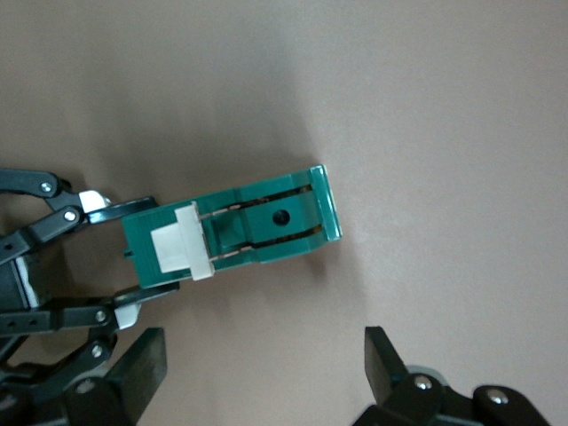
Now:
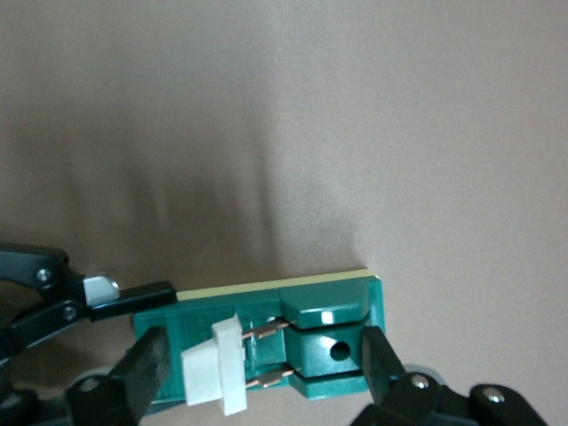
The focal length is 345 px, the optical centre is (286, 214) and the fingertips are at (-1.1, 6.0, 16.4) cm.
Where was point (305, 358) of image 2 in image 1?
[253, 226]
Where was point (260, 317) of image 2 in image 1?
[219, 206]
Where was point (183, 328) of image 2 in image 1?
[160, 222]
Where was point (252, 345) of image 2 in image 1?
[215, 229]
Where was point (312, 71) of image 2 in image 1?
out of view
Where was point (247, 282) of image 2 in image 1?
[217, 191]
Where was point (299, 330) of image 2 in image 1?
[247, 206]
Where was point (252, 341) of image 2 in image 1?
[214, 225]
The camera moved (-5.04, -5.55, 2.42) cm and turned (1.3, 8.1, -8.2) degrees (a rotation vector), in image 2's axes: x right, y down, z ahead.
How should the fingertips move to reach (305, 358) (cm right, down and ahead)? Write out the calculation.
Match in image 1: (253, 226)
Lens distortion: small
Without the rotation = (253, 226) rotated by (-1.3, -8.1, 8.2) degrees = (201, 226)
Parallax in y = 226 - 358 = -132 px
Pixels from centre = 226 - 214 = 12 px
Depth = (focal length · move down - pixels from centre · move ahead) / parallax = (345 · (-5.55) - 12 · 2.42) / (-132) = (-1914.75 - 29.04) / (-132) = -1943.79 / (-132) = 14.7 cm
Right of the camera = (x - centre x) · depth / focal length = (305 - 286) · 14.7 / 345 = 0.8 cm
Down from the camera = (y - centre y) · depth / focal length = (358 - 214) · 14.7 / 345 = 6.1 cm
Offset = (right, down, depth) - fingertips = (0.8, 6.1, 14.7) - (-1.1, 6.0, 16.4) = (1.9, 0.1, -1.7) cm
Would the fingertips close on that exact spot? yes
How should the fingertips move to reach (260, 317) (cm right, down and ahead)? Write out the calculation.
Match in image 1: (219, 206)
Lens distortion: small
Without the rotation = (219, 206) rotated by (-1.3, -8.1, 8.2) degrees = (168, 200)
Parallax in y = 200 - 317 = -117 px
Pixels from centre = 200 - 214 = -14 px
Depth = (focal length · move down - pixels from centre · move ahead) / parallax = (345 · (-5.55) - (-14) · 2.42) / (-117) = (-1914.75 - (-33.88)) / (-117) = -1880.87 / (-117) = 16.1 cm
Right of the camera = (x - centre x) · depth / focal length = (260 - 286) · 16.1 / 345 = -1.2 cm
Down from the camera = (y - centre y) · depth / focal length = (317 - 214) · 16.1 / 345 = 4.8 cm
Offset = (right, down, depth) - fingertips = (-1.2, 4.8, 16.1) - (-1.1, 6.0, 16.4) = (-0.1, -1.2, -0.3) cm
Would the fingertips close on that exact spot? maybe
